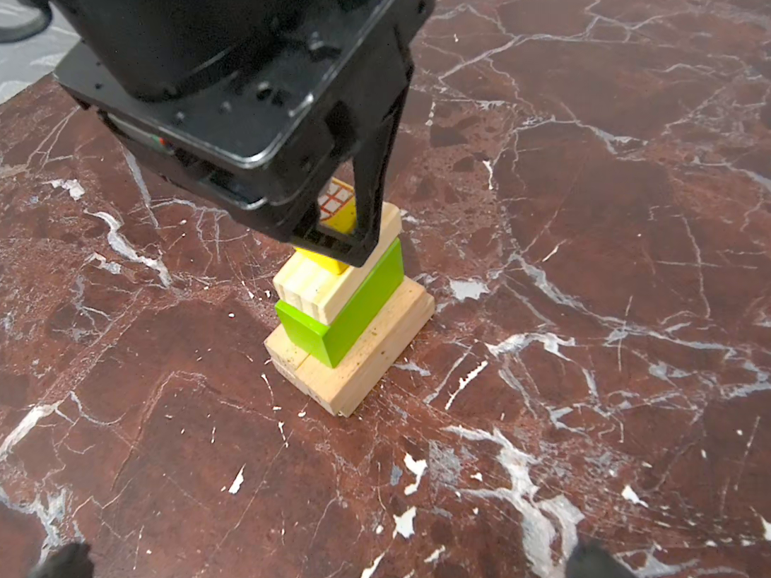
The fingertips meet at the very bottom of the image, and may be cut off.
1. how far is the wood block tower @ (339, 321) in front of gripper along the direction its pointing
12.4 cm
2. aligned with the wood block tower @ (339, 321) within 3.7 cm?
yes
